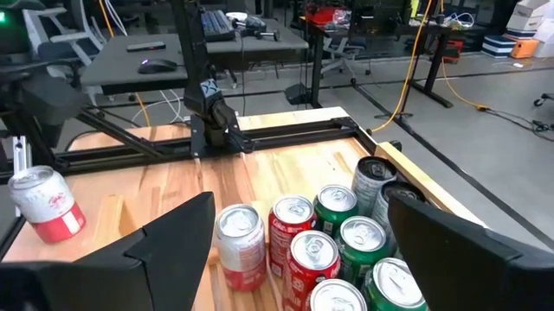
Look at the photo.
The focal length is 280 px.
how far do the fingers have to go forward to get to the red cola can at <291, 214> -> The forward offset of the red cola can at <291, 214> from the gripper's fingertips along the approach axis is 21.6 centimeters.
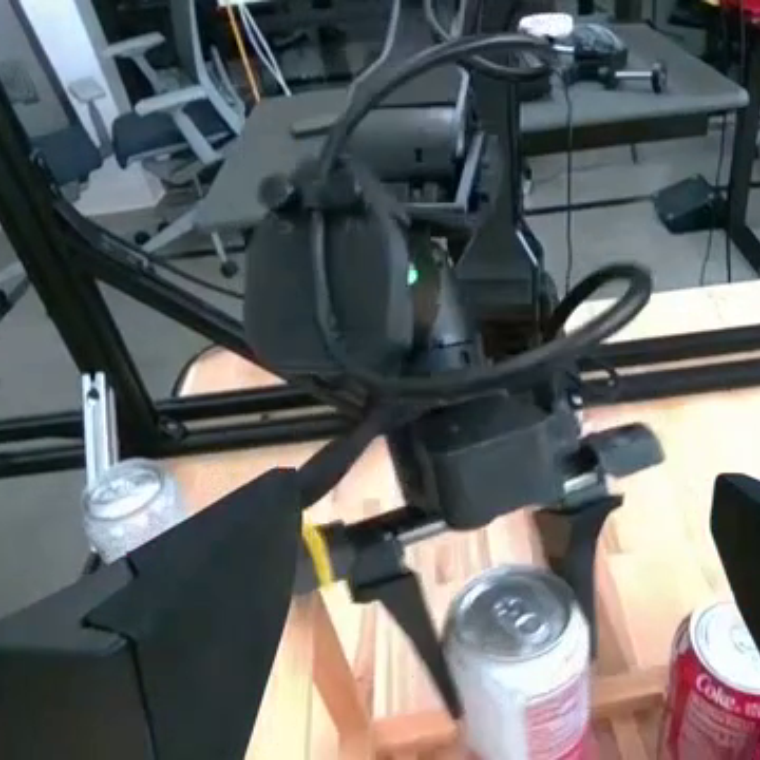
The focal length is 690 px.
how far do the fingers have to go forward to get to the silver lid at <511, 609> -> The forward offset of the silver lid at <511, 609> from the gripper's fingertips along the approach axis is 15.0 centimeters.
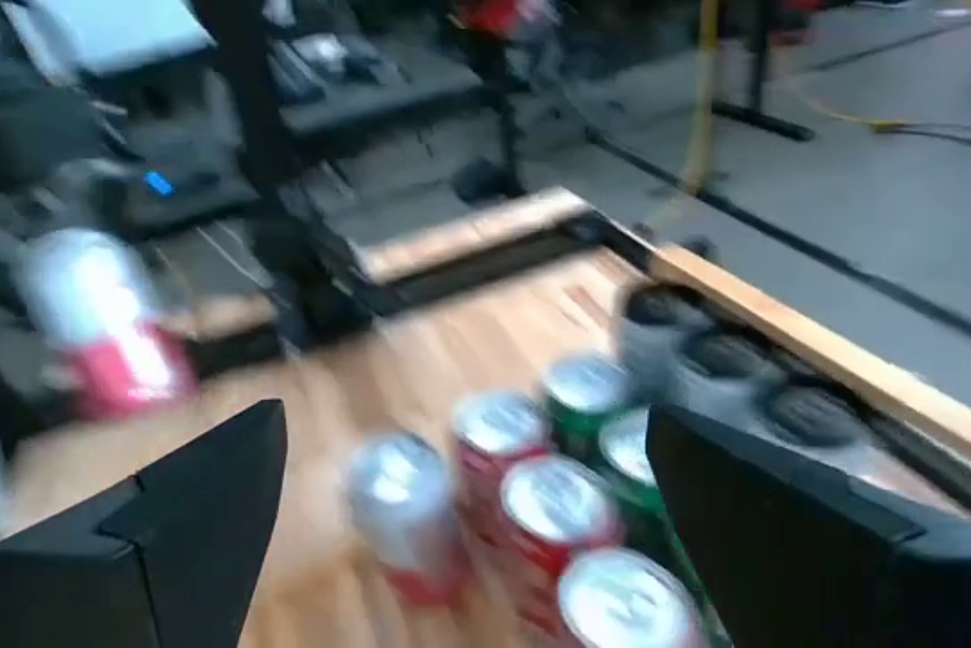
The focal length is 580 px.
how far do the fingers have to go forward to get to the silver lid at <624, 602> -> The forward offset of the silver lid at <624, 602> from the gripper's fingertips along the approach axis is 10.6 centimeters.
